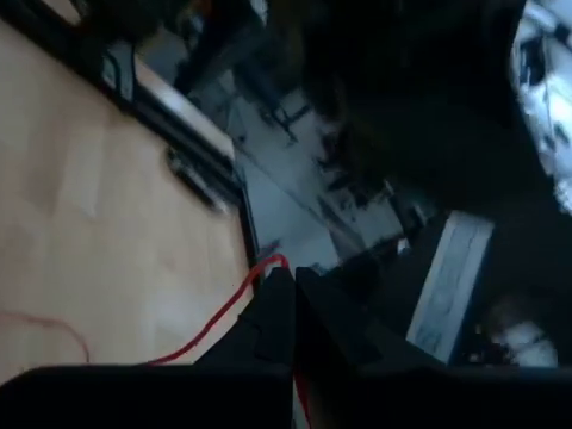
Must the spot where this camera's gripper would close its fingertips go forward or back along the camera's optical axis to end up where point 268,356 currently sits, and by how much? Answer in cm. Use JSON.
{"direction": "back", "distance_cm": 5.1}

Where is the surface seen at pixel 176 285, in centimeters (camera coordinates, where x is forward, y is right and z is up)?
(47.8, -13.8, -8.9)

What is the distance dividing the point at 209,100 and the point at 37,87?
278.0 centimetres

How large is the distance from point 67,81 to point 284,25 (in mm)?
461

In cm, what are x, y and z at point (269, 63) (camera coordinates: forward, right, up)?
(292.2, -12.6, 113.7)

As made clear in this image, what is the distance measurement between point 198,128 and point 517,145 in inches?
27.50

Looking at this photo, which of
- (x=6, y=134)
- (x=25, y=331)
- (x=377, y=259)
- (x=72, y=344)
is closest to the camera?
(x=25, y=331)

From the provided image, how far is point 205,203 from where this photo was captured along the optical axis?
64.8cm

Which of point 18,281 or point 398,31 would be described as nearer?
point 398,31

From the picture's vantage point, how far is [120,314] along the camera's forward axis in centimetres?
38.0

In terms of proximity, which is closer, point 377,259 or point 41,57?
point 41,57

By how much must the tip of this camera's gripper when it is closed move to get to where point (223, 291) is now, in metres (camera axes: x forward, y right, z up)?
(0.452, -0.094, -0.093)

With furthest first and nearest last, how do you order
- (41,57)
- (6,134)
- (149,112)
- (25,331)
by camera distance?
(149,112)
(41,57)
(6,134)
(25,331)

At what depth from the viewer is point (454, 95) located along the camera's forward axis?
119 millimetres

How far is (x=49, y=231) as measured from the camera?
35.4cm

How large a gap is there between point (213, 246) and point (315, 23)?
0.501m

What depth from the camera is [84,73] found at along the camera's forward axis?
51.5 cm

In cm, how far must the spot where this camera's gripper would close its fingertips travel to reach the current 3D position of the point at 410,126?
5.9

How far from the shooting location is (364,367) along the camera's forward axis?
0.056 metres

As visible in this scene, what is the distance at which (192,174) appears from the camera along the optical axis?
0.623 meters

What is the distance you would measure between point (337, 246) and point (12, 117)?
3.779 metres

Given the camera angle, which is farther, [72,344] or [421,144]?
[72,344]

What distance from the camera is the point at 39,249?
0.336 m

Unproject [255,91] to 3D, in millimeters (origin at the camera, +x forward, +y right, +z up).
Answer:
(3014, -241, 961)

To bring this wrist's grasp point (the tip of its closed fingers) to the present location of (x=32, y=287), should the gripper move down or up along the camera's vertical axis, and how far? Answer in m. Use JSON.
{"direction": "down", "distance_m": 0.043}

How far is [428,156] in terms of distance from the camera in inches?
4.71

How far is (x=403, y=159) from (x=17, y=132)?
411mm
